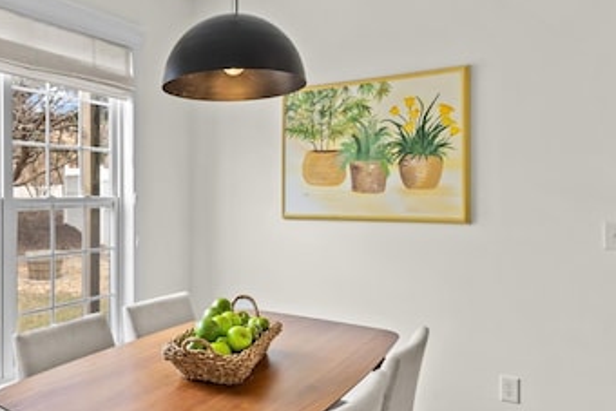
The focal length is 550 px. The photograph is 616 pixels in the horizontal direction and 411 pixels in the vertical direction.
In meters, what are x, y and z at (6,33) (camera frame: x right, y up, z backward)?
(-1.38, 0.79, -2.30)

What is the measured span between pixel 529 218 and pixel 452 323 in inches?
25.3

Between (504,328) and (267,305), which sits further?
(267,305)

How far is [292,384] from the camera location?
1.75 metres

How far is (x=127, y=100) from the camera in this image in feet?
10.2

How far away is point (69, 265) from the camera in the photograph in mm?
2849

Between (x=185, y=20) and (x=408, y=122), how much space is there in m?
1.66

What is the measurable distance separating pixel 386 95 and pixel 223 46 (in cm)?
160

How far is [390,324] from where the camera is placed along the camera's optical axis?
3.09m

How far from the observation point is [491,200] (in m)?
2.88

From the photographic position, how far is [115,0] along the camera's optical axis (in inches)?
116

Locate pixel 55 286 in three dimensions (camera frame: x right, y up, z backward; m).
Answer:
(-1.35, -0.44, -2.74)

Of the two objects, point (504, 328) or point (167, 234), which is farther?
point (167, 234)

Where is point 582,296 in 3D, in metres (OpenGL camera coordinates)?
(1.20, -0.40, -2.73)

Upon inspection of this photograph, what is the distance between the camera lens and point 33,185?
2.61 m

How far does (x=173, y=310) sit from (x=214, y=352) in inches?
37.6

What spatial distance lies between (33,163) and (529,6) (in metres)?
2.53

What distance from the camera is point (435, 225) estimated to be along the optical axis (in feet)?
9.80

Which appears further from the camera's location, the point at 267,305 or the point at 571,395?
the point at 267,305

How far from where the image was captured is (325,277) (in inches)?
128

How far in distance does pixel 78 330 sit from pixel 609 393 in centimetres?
232
